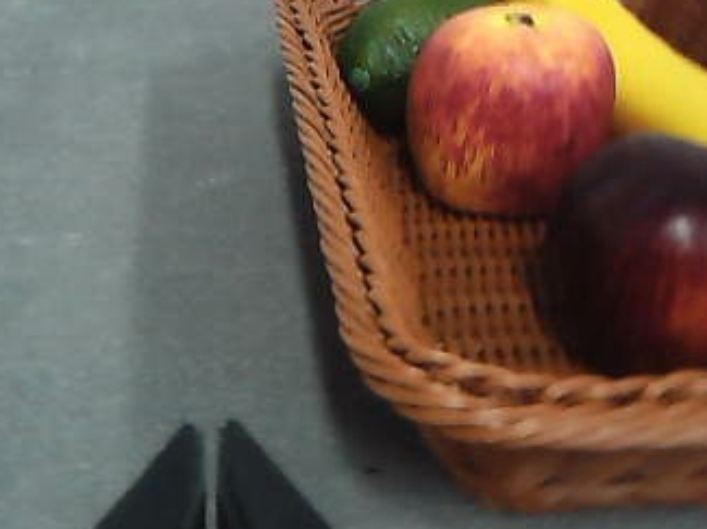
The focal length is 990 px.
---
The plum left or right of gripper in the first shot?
right

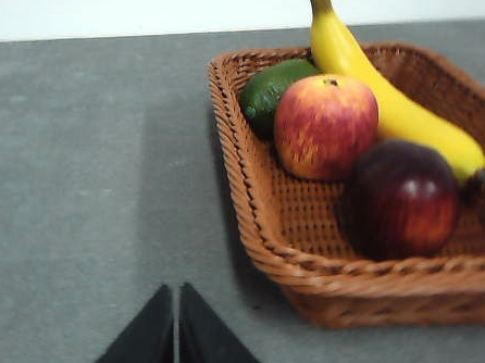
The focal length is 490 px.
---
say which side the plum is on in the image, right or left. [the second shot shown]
right

